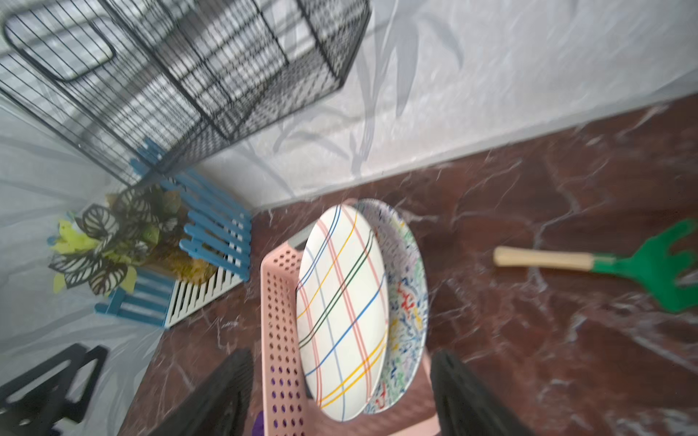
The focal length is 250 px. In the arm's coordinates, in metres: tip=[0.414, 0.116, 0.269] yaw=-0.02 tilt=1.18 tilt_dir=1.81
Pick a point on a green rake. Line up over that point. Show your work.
Green rake: pixel (604, 264)
Where the gripper would land: (471, 398)
Offset right in the image ≈ 0.163 m
Offset up in the image ≈ 0.104 m
Image right, in the arm's axes = (cos(yaw), sin(yaw)) = (cos(-0.02), sin(-0.02)) = (1.000, -0.020)
Image up, in the arm's axes = (-sin(yaw), cos(yaw)) = (0.020, 1.000)
Move = offset right · image right + offset up · image up = 0.163 · (1.000, -0.020) + 0.104 · (0.020, 1.000) = (0.165, 0.101) m
Goal = tip + move = (0.414, 0.116) + (0.165, 0.101) = (0.579, 0.217) m
Length of the move = √(0.165² + 0.101²) = 0.193 m
Lined up to begin with (within 0.02 m)? 0.193 ≥ 0.02, so no
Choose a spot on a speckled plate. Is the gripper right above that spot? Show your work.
Speckled plate: pixel (405, 286)
Where the gripper would land: (471, 398)
Offset right in the image ≈ -0.024 m
Offset up in the image ≈ 0.090 m
Image right, in the arm's axes = (cos(yaw), sin(yaw)) = (cos(-0.02), sin(-0.02)) = (1.000, -0.020)
Image up, in the arm's axes = (-sin(yaw), cos(yaw)) = (0.020, 1.000)
Move = offset right · image right + offset up · image up = -0.024 · (1.000, -0.020) + 0.090 · (0.020, 1.000) = (-0.022, 0.090) m
Goal = tip + move = (0.414, 0.116) + (-0.022, 0.090) = (0.392, 0.206) m
Length of the move = √((-0.022)² + 0.090²) = 0.093 m
Lined up (within 0.02 m)? 0.093 ≥ 0.02, so no
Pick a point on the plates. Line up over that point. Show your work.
Plates: pixel (340, 302)
Where the gripper would land: (471, 398)
Offset right in the image ≈ -0.127 m
Offset up in the image ≈ 0.101 m
Image right, in the arm's axes = (cos(yaw), sin(yaw)) = (cos(-0.02), sin(-0.02)) = (1.000, -0.020)
Image up, in the arm's axes = (-sin(yaw), cos(yaw)) = (0.020, 1.000)
Move = offset right · image right + offset up · image up = -0.127 · (1.000, -0.020) + 0.101 · (0.020, 1.000) = (-0.125, 0.104) m
Goal = tip + move = (0.414, 0.116) + (-0.125, 0.104) = (0.289, 0.220) m
Length of the move = √((-0.125)² + 0.104²) = 0.163 m
Lined up to begin with (within 0.02 m)? 0.163 ≥ 0.02, so no
